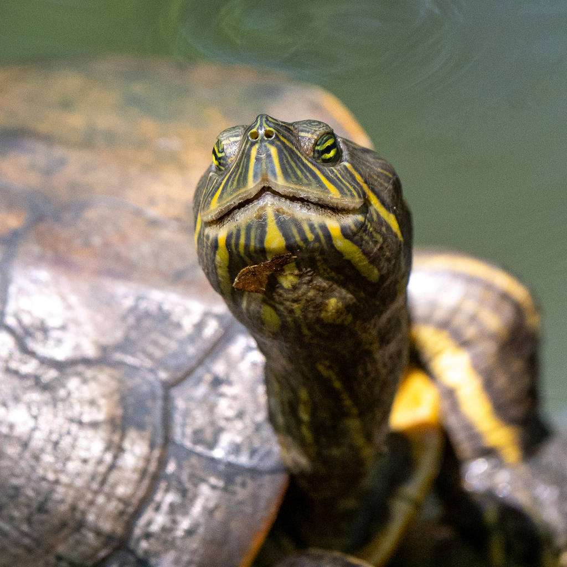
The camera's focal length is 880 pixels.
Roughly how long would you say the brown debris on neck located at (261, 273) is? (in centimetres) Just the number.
1.1
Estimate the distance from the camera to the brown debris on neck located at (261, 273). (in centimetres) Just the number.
14.7
